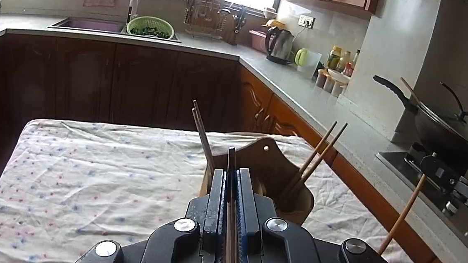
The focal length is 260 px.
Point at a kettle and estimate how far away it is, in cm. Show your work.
Position in the image: (278, 39)
Endpoints: (265, 44), (292, 46)
Span in the image = √((292 − 265)² + (46 − 44)²) = 27 px
True span ≈ 17.7 cm
Depth = focal length × true span / span in the image = 260 × 17.7 / 27 = 170.4 cm
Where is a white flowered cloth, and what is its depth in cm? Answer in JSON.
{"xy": [75, 185], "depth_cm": 38.1}
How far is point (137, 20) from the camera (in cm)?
150.6
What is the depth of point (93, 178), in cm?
41.3
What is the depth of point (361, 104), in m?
1.02
